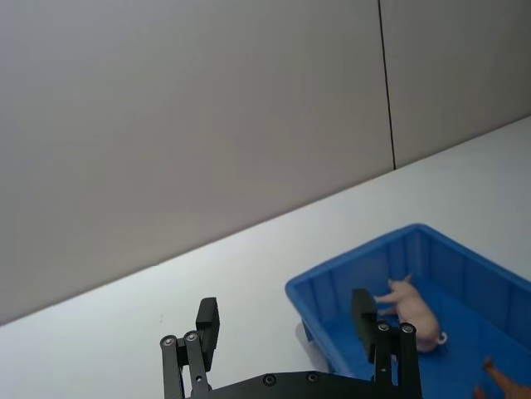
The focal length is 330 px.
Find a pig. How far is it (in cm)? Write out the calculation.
Position in the image: (411, 311)
Edge pixels: (388, 282), (429, 351)
Apparent size = √((429 − 388)² + (351 − 282)²) = 80 px
Physical size ≈ 8.0 cm
Depth = focal length × physical size / apparent size = 330 × 8.0 / 80 = 33.0 cm
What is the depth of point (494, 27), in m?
0.644
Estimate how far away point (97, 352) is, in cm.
40.5
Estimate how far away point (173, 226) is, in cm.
56.0
